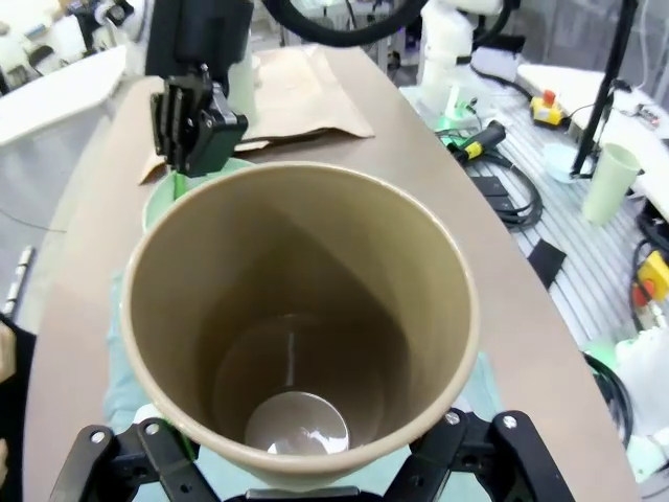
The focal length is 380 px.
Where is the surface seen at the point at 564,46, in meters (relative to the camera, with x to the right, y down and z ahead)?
(2.303, -2.053, 2.742)

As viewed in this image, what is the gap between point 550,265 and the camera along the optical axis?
56.0 cm

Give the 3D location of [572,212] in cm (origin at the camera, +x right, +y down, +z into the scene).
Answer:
(50.3, -9.4, 66.2)

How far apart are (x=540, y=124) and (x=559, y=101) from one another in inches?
4.17

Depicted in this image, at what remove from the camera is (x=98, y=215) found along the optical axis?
490 millimetres

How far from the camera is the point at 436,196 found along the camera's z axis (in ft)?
1.587

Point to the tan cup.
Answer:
(299, 314)

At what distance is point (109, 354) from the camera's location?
346 millimetres

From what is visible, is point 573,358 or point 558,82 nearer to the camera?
point 573,358

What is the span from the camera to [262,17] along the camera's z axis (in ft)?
13.088

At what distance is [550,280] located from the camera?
0.544 m

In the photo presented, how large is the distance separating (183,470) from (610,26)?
4.052m

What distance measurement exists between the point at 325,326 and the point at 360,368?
24mm

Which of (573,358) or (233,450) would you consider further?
(573,358)

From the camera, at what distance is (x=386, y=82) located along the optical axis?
71.7 cm

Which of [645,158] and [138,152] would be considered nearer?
[138,152]

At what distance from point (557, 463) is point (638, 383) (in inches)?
9.16

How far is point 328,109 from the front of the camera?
2.027 ft
